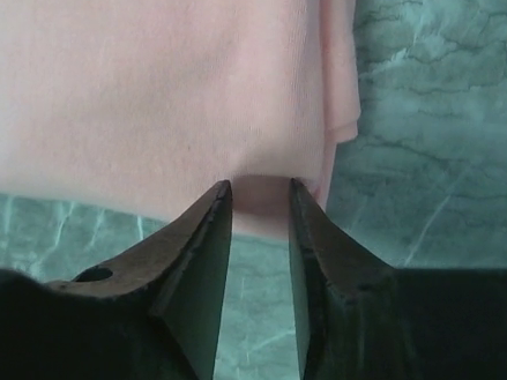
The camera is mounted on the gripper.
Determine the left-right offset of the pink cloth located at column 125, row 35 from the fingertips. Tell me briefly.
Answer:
4.2 cm to the left, approximately.
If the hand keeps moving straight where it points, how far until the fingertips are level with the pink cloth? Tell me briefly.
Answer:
Close to 3.4 cm.
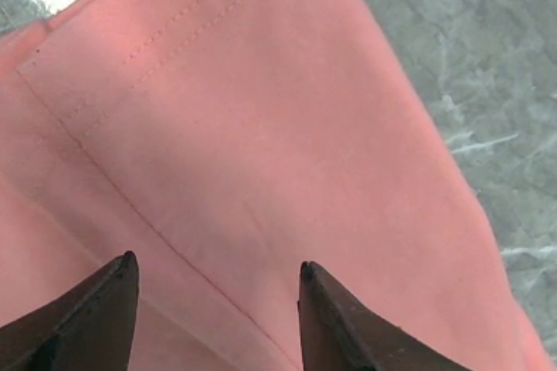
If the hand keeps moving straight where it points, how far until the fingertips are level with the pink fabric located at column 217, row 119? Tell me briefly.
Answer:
Close to 5.3 cm.
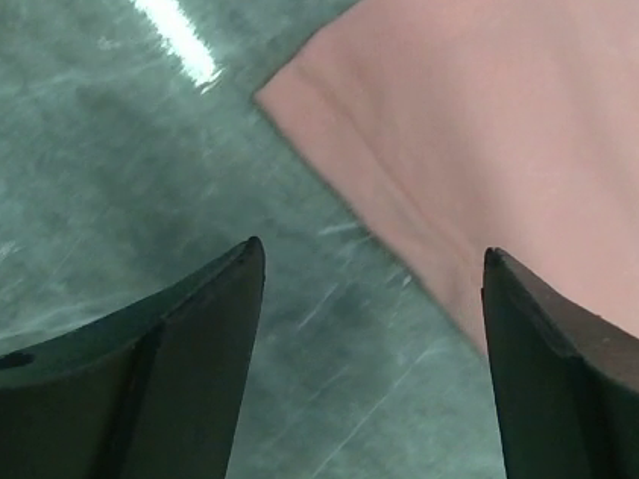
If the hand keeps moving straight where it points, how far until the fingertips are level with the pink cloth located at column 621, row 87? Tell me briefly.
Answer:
Close to 11.1 cm.
